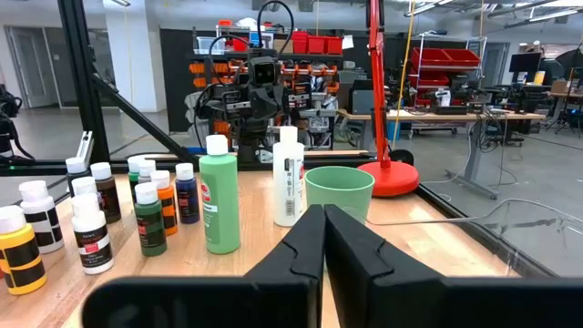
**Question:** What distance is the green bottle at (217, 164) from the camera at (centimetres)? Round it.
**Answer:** Approx. 38 cm

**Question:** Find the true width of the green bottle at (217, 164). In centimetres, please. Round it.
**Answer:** Approx. 5 cm

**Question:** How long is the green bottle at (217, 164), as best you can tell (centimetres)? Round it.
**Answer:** Approx. 16 cm

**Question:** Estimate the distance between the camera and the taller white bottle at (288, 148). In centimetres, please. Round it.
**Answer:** Approx. 45 cm

